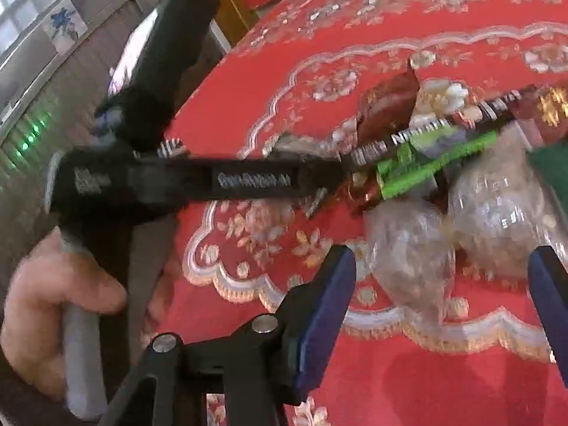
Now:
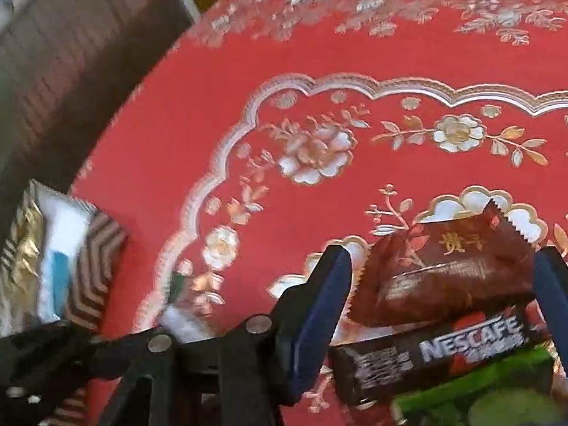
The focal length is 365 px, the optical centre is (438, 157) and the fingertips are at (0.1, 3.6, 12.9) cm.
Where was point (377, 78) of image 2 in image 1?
[373, 44]
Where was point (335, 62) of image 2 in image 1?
[345, 43]
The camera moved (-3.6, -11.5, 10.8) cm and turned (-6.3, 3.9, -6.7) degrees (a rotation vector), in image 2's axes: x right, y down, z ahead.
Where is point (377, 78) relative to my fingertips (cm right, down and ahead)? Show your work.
Same point in image 1: (373, 44)
Lens distortion: too large to triangulate
Estimated depth ≈ 24.1 cm
Right of the camera ≈ -4.1 cm
Down from the camera ≈ -5.4 cm
From the fingertips = (right, down, depth) - fingertips = (-4.1, -5.4, 24.1) - (0.1, 3.6, 12.9) = (-4.2, -9.0, 11.2) cm
Between the fingers? no
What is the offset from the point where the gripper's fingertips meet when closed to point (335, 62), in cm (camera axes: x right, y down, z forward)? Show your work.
Same point in image 1: (345, 43)
Lens distortion: too large to triangulate
Estimated depth ≈ 26.0 cm
Right of the camera ≈ -7.8 cm
Down from the camera ≈ -7.1 cm
From the fingertips = (right, down, depth) - fingertips = (-7.8, -7.1, 26.0) - (0.1, 3.6, 12.9) = (-7.9, -10.7, 13.1) cm
Between the fingers? no
